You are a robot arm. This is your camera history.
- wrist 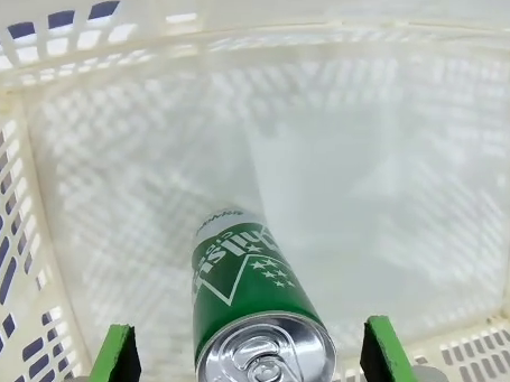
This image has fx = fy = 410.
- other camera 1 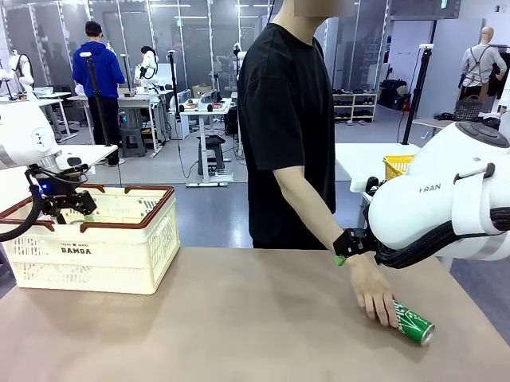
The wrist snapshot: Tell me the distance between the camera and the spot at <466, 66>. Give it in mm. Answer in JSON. {"estimate_mm": 258}
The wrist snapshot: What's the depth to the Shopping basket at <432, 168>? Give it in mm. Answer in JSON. {"estimate_mm": 271}
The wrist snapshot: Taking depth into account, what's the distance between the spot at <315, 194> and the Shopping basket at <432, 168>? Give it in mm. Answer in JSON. {"estimate_mm": 89}
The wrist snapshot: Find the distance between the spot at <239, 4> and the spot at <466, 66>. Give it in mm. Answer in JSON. {"estimate_mm": 224}
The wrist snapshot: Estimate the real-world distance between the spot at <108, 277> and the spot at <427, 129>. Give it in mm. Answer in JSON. {"estimate_mm": 240}
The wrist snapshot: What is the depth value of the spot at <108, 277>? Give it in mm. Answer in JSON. {"estimate_mm": 254}
